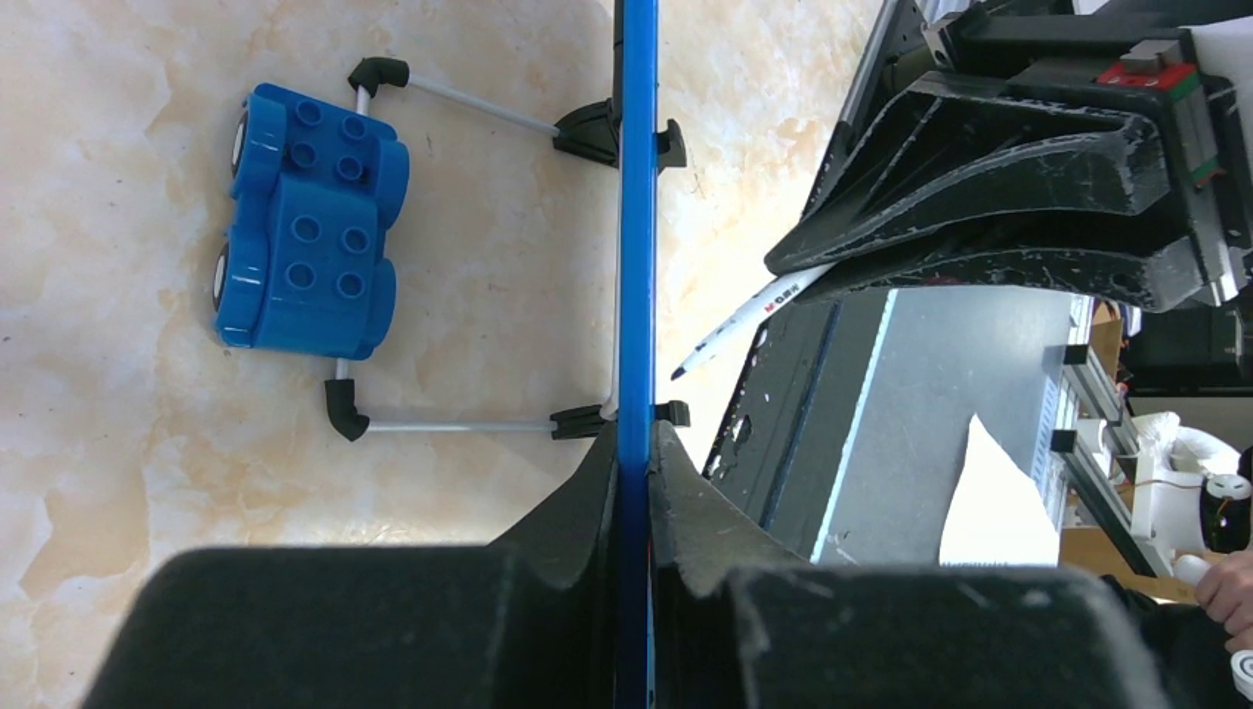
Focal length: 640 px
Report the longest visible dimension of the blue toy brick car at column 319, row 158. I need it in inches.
3.6 in
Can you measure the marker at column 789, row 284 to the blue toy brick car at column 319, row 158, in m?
0.177 m
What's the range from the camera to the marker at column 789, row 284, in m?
0.239 m
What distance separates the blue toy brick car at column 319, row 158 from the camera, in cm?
22.9 cm
